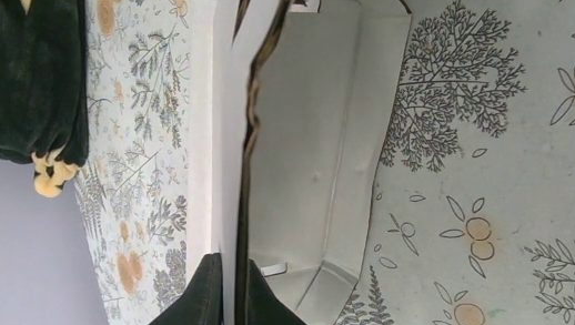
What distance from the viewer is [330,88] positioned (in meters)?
0.21

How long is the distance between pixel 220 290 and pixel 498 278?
0.12 m

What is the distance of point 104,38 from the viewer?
430 millimetres

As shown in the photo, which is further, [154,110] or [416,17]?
[154,110]

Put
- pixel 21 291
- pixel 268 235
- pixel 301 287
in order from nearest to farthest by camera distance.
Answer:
pixel 268 235 < pixel 301 287 < pixel 21 291

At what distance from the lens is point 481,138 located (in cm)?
17.8

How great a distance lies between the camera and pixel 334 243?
233mm

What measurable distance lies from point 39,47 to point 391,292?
1.287 ft

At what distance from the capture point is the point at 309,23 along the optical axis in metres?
0.20

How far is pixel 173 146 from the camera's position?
0.36 meters

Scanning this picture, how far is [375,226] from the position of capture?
221 millimetres

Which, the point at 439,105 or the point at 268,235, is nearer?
the point at 439,105

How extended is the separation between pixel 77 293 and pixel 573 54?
2.061ft

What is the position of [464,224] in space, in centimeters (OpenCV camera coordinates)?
(6.7, 2.4, 18.7)

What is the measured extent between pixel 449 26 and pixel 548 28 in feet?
0.11

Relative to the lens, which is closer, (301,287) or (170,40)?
(301,287)

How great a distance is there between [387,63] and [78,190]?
49.8cm

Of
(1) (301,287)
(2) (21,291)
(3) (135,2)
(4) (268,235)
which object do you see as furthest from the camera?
(2) (21,291)

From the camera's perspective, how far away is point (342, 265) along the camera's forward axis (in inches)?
9.26

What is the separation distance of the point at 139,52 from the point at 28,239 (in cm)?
36.4

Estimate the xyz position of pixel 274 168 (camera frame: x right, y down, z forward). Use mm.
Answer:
(-6, 3, 211)

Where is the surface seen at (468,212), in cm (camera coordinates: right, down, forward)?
(6.8, 1.9, 18.5)

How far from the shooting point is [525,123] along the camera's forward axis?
0.544 ft
